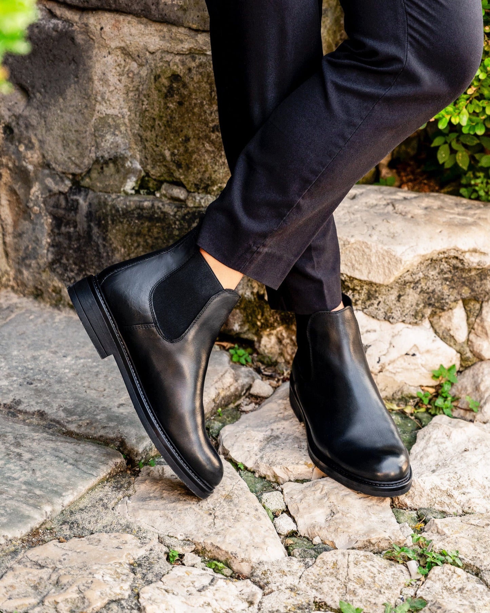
- Which one's longer overall, the boot sole at [117, 347] or the limestone rock at [206, 518]?
(A) the boot sole (B) the limestone rock
- (A)
- Please, the length of the black leather ankle boot at [161, 346]?
(A) 9.3 centimetres (B) 48.5 centimetres (C) 16.1 centimetres (D) 28.0 centimetres
- (D)
- Before the grasp: does the small plant sprout at [423, 556] fit within a 3.4 centimetres grip aperture?
(A) Yes (B) No
- (B)
- How far would I have to move to get from the boot sole at [117, 347] to the limestone rock at [206, 518] in a straight line?
(A) 15.0 centimetres (B) 21.8 centimetres
- (B)
